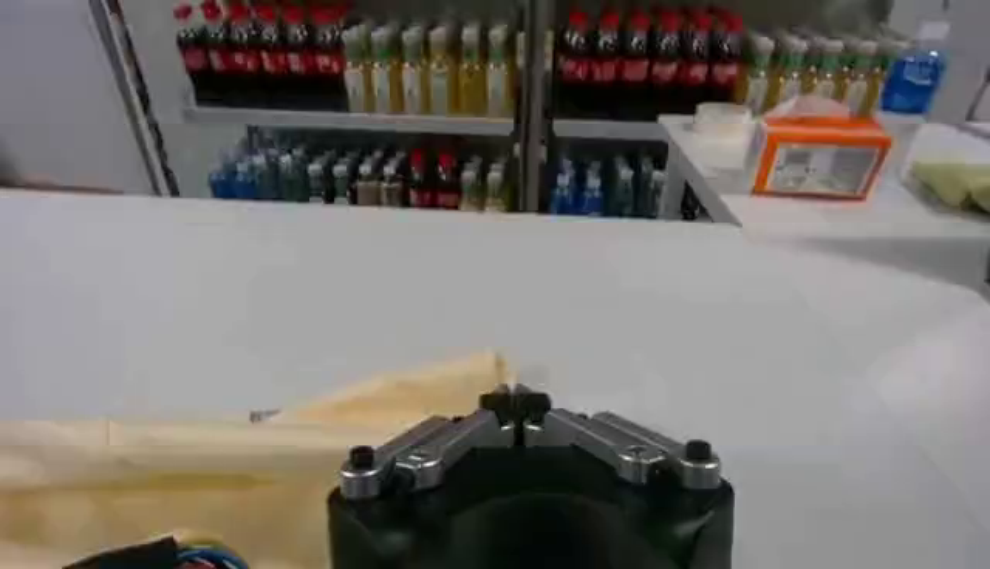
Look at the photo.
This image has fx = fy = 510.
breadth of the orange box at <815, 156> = 0.102 meters
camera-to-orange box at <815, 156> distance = 0.655 meters
